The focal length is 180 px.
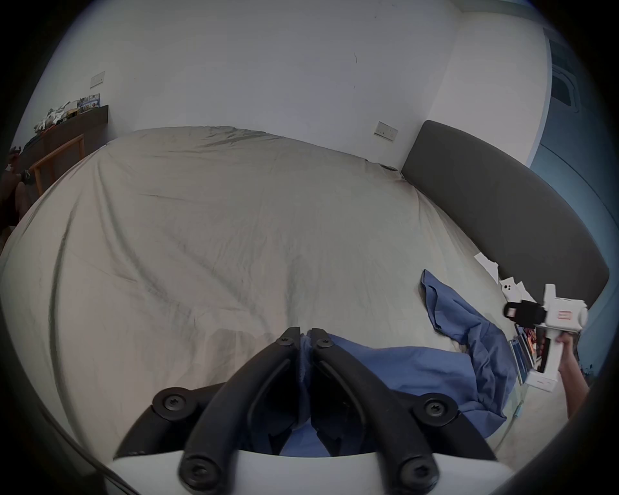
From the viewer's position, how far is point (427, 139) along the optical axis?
0.958m

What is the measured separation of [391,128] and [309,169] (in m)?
0.899

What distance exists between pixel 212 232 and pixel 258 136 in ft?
2.710

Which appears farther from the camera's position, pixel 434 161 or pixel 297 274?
pixel 434 161

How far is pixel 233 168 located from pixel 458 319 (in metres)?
0.654

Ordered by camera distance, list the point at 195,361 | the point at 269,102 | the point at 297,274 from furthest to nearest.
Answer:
the point at 269,102 > the point at 297,274 > the point at 195,361

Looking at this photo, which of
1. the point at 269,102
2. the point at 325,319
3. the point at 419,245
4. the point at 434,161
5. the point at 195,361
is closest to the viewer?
the point at 195,361

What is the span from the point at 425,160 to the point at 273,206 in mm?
1185

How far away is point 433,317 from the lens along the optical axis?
26.8 centimetres

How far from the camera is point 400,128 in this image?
40.48 inches

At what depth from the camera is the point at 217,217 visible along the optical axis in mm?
303

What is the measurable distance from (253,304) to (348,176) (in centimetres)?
65.2

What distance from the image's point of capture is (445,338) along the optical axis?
24.3 cm

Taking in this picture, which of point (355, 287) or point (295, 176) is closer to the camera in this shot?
point (355, 287)

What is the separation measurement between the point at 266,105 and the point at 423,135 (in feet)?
3.525

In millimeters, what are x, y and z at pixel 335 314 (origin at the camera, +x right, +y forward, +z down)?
(34, 233, 88)

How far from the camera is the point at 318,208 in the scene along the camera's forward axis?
0.426 metres

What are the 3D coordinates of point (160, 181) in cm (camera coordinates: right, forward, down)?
(-36.8, 33.4, -16.5)

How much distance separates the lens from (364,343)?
21.1 centimetres

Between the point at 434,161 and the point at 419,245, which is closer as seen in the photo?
the point at 419,245

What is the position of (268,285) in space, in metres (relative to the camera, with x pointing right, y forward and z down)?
(-0.055, 0.237, 0.049)

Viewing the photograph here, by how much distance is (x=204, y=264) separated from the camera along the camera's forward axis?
0.227 metres

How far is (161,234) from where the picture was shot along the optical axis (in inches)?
9.17
